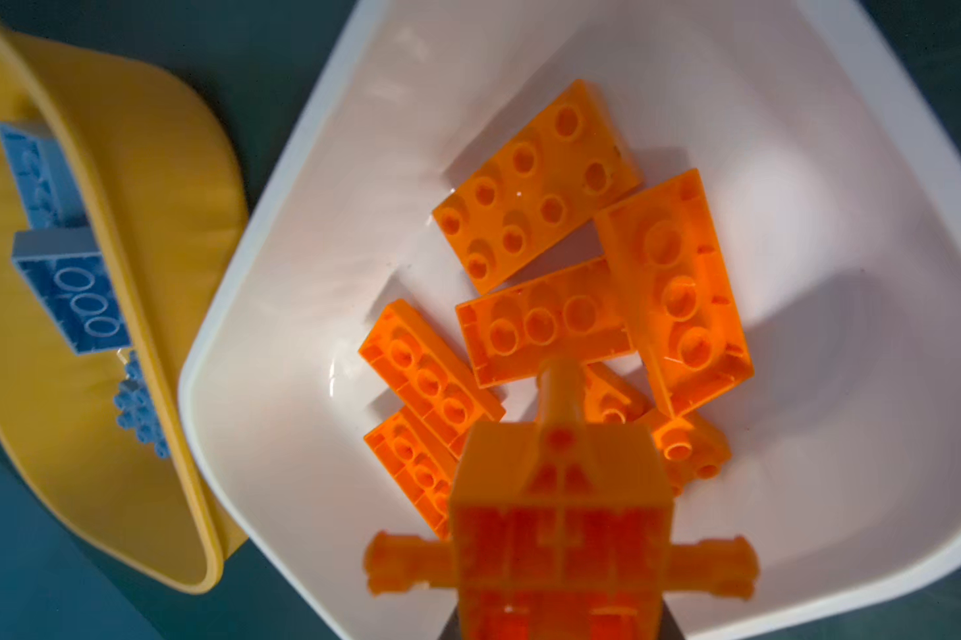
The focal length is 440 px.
**Question:** If you cropped inward from the left edge of this photo, which would be cut off first, the orange brick located at (406, 349) or the orange lego located at (564, 168)?
**Answer:** the orange brick

**Question:** Suppose the lens is sharp at the distance of the orange lego located at (564, 168). Is the blue brick located at (58, 261) blurry from being behind the focus or in front of the focus?
**Answer:** behind the focus

**Question:** Would shifting the blue brick located at (58, 261) a little to the left in the picture bring it closer to the orange brick located at (406, 349) there?
**Answer:** no

**Question:** If I crop a thin strip at a time from the right side, which of the blue brick located at (58, 261) or the orange lego located at (564, 168) stays in the picture longer?
**Answer:** the blue brick

